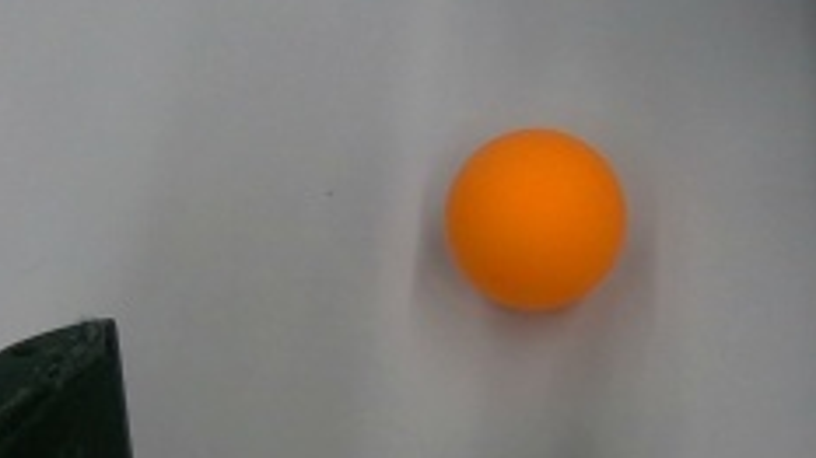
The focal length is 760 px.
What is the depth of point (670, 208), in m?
0.19
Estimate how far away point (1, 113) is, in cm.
23.4
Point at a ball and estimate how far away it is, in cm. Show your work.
Pixel: (537, 222)
Endpoints: (534, 131), (534, 312)
Size in the image = 312 - 131 = 181 px
True size ~ 3.9 cm
Depth = focal length * true size / size in the image = 760 * 3.9 / 181 = 16.4 cm
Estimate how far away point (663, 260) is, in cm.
18.8
